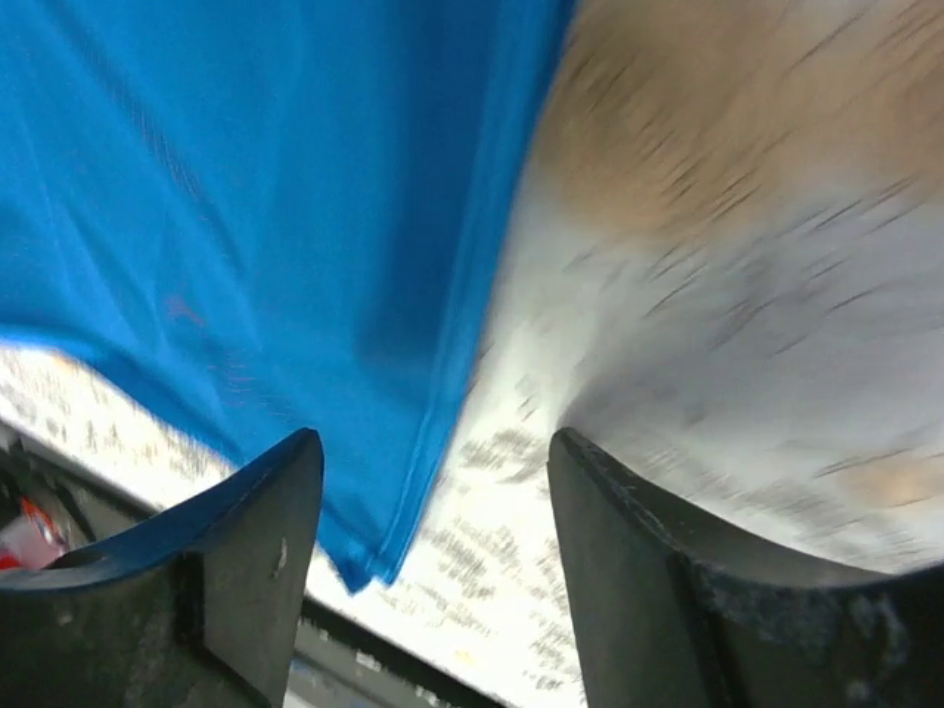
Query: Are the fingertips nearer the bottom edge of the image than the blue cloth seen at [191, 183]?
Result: yes
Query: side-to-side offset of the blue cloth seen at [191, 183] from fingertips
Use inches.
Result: left 2.6 inches
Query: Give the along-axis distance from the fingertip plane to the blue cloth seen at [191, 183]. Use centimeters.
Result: 6.3 centimeters
